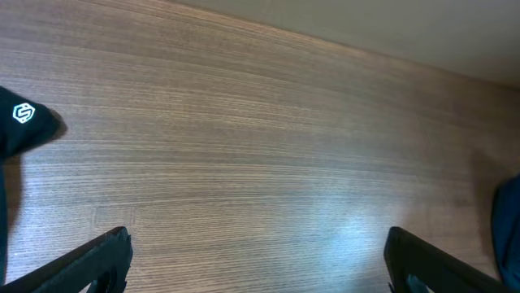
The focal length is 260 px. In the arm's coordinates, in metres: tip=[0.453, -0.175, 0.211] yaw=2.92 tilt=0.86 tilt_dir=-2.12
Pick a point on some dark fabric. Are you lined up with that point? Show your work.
Dark fabric: at (29, 124)
Where the gripper would land, going straight down: (186, 239)
Gap right in the picture ≈ -0.161 m
Gap up in the picture ≈ 0.102 m
Picture right, in the arm's axes = (cos(yaw), sin(yaw)) = (cos(2.92), sin(2.92)) = (-0.976, 0.220)
Picture up, in the arm's axes = (-sin(yaw), cos(yaw)) = (-0.220, -0.976)
Move = gap right · picture right + gap up · picture up = -0.161 · (-0.976, 0.220) + 0.102 · (-0.220, -0.976) = (0.135, -0.135) m
Target = tip + move = (0.453, -0.175) + (0.135, -0.135) = (0.588, -0.310) m
Length of the move = √(0.135² + (-0.135)²) = 0.191 m
Lined up (within 0.02 m)? 0.191 ≥ 0.02, so no
